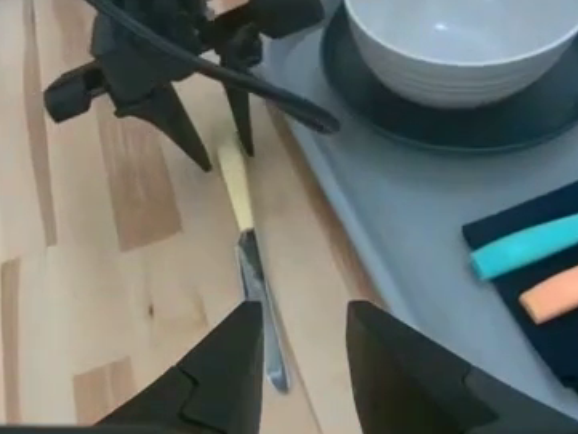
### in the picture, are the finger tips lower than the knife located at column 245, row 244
Yes.

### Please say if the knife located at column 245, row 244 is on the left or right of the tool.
Aligning the TCP with the knife located at column 245, row 244 requires a shift to the left.

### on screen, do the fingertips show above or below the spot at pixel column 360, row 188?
In the shot, the fingertips are below the spot at pixel column 360, row 188.

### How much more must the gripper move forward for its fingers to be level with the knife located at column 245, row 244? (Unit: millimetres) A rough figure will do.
The gripper's remaining advance to be level with the knife located at column 245, row 244 is 218 mm.

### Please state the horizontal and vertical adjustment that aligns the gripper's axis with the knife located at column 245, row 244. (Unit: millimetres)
To center the knife located at column 245, row 244 on the tool axis, the gripper moves 16 mm left and 71 mm down.

